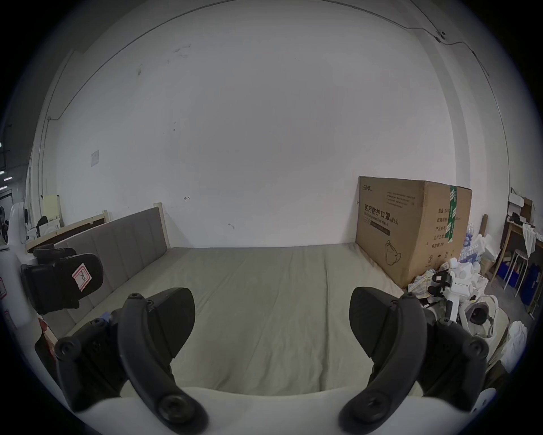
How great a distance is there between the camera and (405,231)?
0.56m

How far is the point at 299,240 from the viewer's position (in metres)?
1.12

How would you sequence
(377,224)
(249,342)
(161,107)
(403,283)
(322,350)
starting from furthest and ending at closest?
(161,107), (377,224), (403,283), (249,342), (322,350)

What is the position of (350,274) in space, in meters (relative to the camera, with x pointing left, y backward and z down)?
(-0.401, -0.722, 0.289)

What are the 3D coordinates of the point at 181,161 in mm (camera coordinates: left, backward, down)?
(657, -1012, -416)

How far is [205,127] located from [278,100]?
1.748 ft

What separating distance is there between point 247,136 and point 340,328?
112.7cm

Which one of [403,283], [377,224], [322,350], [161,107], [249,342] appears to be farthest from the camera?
[161,107]

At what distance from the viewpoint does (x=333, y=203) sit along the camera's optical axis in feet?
3.47

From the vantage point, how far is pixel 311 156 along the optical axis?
3.230 feet

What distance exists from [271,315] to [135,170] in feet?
4.94

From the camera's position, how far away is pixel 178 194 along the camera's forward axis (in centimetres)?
107.3

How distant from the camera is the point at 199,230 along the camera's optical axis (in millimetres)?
1138

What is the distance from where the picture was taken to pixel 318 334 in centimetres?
41.7

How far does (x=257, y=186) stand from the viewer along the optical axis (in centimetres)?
104.4

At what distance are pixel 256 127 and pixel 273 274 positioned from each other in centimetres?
90.7

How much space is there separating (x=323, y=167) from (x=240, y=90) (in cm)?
79.3

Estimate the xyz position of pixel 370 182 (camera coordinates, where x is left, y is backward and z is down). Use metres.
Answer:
(-0.627, -0.873, -0.221)

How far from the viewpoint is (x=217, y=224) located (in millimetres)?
1120

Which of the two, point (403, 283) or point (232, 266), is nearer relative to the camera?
point (403, 283)

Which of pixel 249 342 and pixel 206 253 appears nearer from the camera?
pixel 249 342

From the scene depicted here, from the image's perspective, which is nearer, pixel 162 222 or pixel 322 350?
pixel 322 350

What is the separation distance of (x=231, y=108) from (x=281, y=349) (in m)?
1.30
